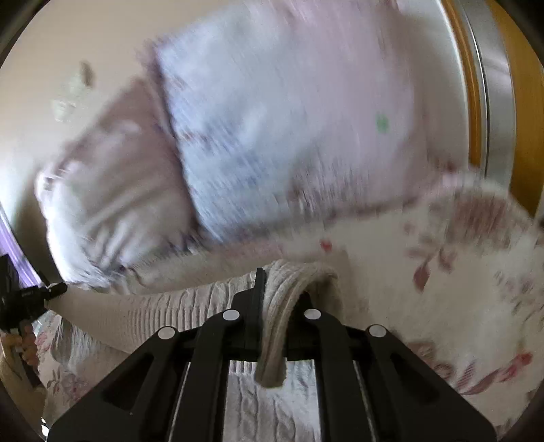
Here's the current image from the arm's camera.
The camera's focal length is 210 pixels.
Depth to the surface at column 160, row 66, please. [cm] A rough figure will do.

about 25 cm

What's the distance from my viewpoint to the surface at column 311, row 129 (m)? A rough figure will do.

about 0.24 m

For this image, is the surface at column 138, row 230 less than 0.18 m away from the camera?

no

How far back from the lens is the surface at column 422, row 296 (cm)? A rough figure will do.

about 16 cm

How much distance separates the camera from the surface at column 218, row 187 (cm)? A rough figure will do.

about 29 cm

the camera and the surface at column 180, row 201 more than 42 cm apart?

no

